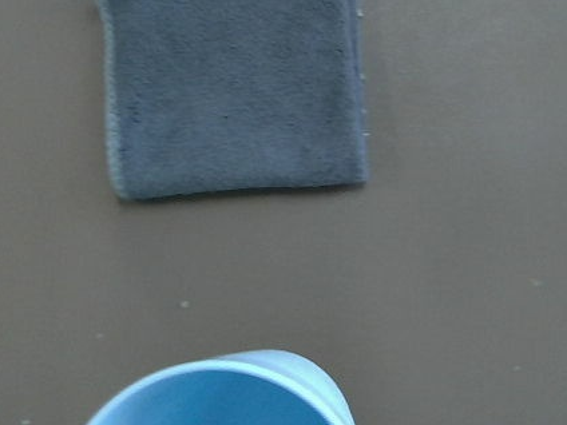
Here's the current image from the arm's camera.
Tell me how far into the scene pixel (507,2) sits, measured from the camera. Give it in mm. A rough figure will do.

292

Guess how far pixel (371,394) is from the lens. Give it in mm. A rough figure will do.

289

i need the depth for pixel (74,20)
Give it in mm. A rough figure will do.

322

What distance is there between pixel (137,352) and pixel (371,394) (mm)? A rough figure will do.

113

Range to pixel (221,266) (mm)? A rough figure will do.

303

How far does the camera sit from pixel (137,352) (mm)? A rough figure will do.

306

How far is pixel (44,288) from where the picture was taken (mm)? A rough figure will do.

314

